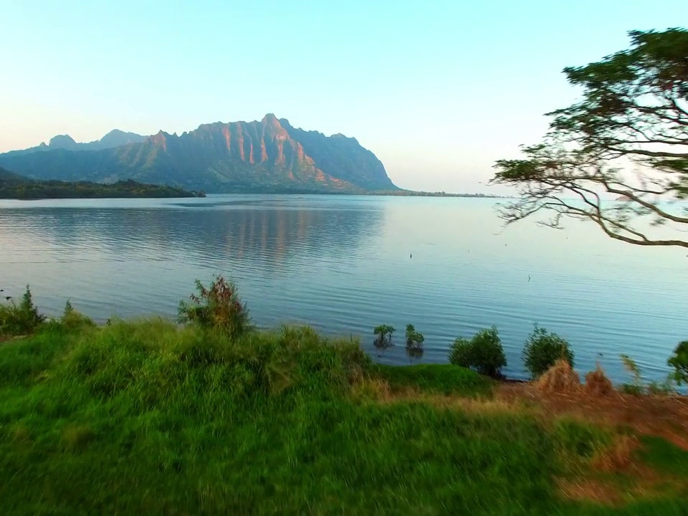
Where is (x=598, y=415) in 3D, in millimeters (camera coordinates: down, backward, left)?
(2406, -7475, -3885)

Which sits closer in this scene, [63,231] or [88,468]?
[88,468]

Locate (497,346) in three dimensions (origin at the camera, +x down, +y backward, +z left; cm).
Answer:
(312, -1732, -542)

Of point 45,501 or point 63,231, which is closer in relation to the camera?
point 45,501

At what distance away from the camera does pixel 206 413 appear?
7.58 metres

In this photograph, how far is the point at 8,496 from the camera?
15.1 feet

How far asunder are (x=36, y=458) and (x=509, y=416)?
6013mm

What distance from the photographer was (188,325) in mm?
11791

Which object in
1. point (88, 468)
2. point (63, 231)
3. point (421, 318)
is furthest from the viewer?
point (63, 231)

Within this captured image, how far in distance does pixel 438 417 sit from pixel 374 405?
1109 millimetres

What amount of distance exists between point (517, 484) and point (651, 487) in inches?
52.2

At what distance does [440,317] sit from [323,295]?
7.32m

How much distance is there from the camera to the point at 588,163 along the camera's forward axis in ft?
33.3

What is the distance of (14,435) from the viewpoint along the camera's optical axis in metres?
6.36

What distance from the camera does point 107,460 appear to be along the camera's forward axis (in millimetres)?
5875

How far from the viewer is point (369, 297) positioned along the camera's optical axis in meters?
28.8

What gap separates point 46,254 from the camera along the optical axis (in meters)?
40.8

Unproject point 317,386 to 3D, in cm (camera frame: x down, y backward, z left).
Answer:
(225, -866, 47)

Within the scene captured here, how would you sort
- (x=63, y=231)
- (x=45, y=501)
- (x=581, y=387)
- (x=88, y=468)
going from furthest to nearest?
(x=63, y=231) → (x=581, y=387) → (x=88, y=468) → (x=45, y=501)

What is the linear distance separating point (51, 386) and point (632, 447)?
8.73 meters

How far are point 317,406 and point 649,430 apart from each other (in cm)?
467

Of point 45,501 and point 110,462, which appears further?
point 110,462

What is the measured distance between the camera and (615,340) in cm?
2130
